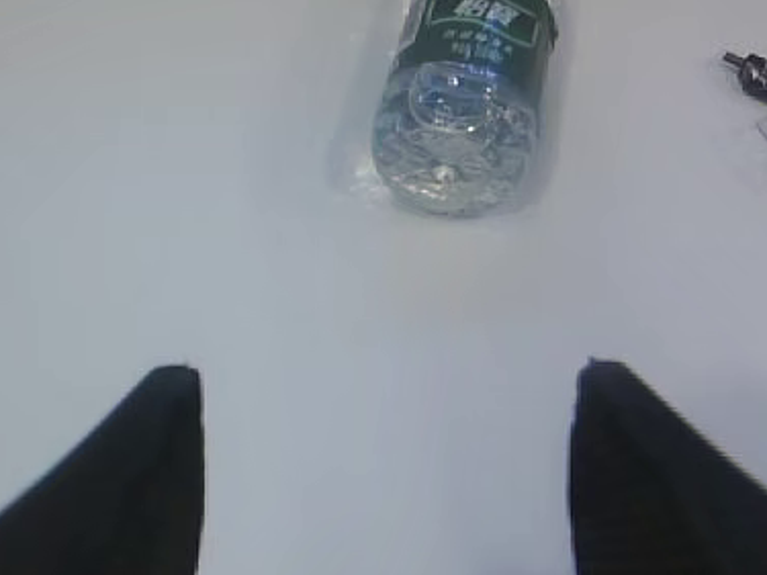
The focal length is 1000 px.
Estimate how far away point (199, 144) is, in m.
0.421
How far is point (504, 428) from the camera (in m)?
0.339
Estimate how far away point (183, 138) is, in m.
0.423
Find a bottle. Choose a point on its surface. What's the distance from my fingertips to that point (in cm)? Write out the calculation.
Where the fingertips would meet: at (386, 435), depth ~ 12.0 cm
Bottle: at (455, 138), depth ~ 35.9 cm
Ahead = object depth - fingertip depth = 35.9 - 12.0 = 23.9 cm
Right of the fingertips ~ 2.9 cm
Down from the fingertips ~ -4.3 cm
Distance = sqrt(ahead**2 + right**2 + down**2) = sqrt(23.9**2 + 2.9**2 + (-4.3)**2) = 24.5 cm
